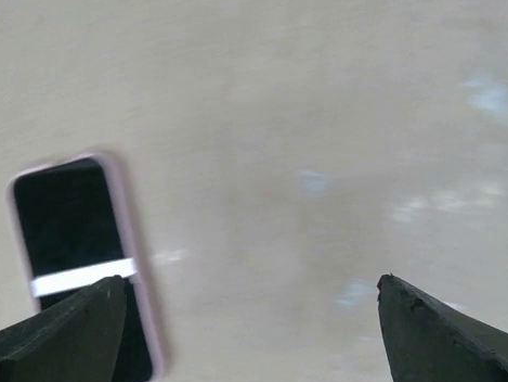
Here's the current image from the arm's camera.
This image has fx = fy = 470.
For alignment with the phone at [78, 233], would you move the gripper left or right? Return JSON. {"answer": "left"}
Along the approach direction, how far is the phone at [78, 233] past the fingertips (centimetres)? Return JSON. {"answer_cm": 12.1}
